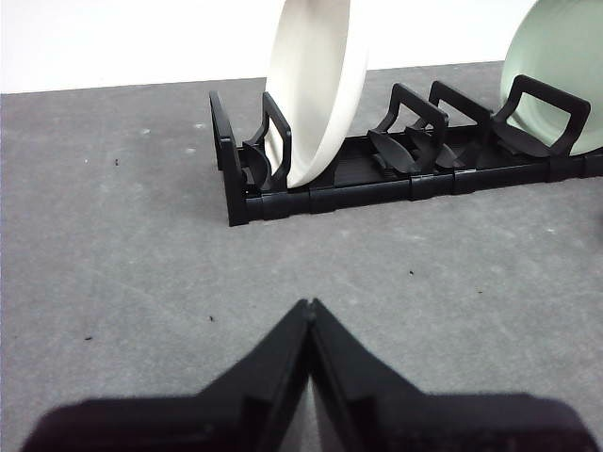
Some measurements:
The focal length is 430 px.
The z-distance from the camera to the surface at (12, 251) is 32.4 centimeters.
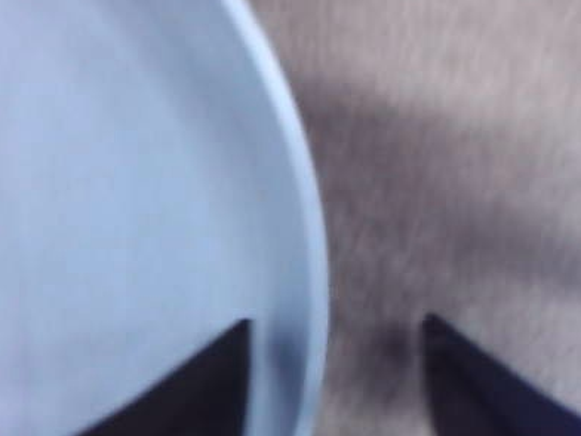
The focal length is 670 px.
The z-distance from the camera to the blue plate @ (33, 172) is 15.3 centimeters.
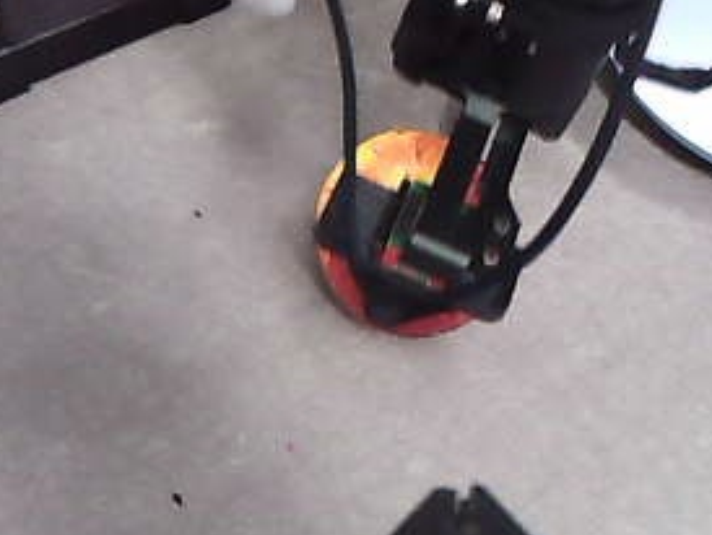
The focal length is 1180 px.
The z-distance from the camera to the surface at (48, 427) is 43.9 centimeters.
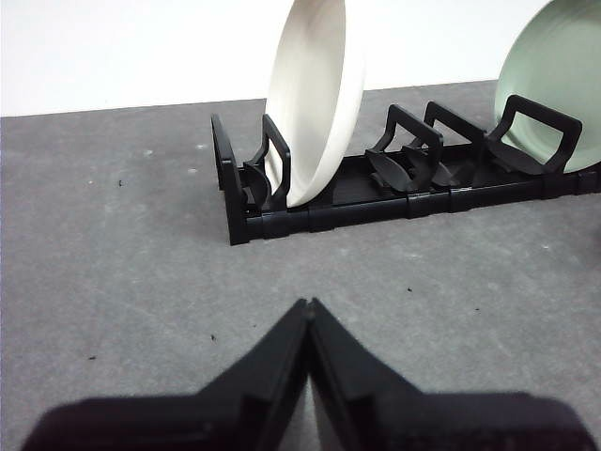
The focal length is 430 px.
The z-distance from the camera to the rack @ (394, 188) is 42.1 centimeters.
